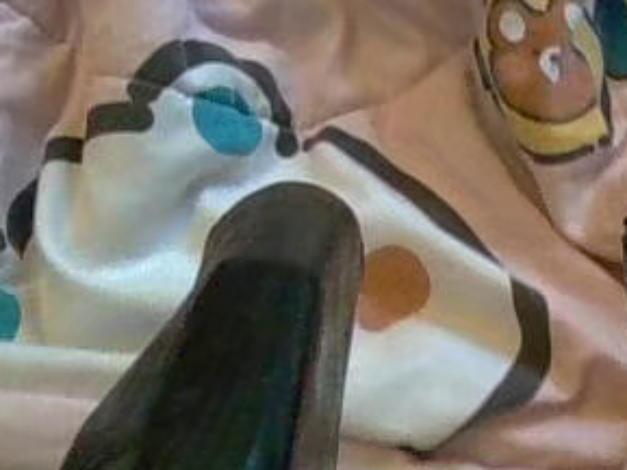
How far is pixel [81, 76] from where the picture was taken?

0.296 m

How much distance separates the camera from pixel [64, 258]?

0.284 m

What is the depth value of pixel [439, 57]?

0.298 m

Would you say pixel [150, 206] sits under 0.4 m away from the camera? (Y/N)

Y

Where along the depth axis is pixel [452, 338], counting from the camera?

0.262 m

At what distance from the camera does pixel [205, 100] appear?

0.293 m

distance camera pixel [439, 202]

0.286 m

